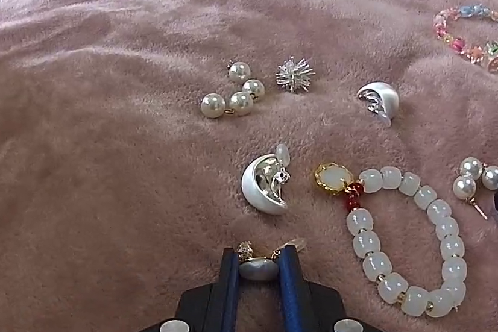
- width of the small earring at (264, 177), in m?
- roughly 0.019 metres
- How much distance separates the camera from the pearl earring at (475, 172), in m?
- roughly 0.159 metres
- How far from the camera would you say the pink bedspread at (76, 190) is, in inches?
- roughly 5.4 inches
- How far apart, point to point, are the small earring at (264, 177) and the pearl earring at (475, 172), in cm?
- roughly 10.5 centimetres
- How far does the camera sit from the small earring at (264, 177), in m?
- roughly 0.147 metres
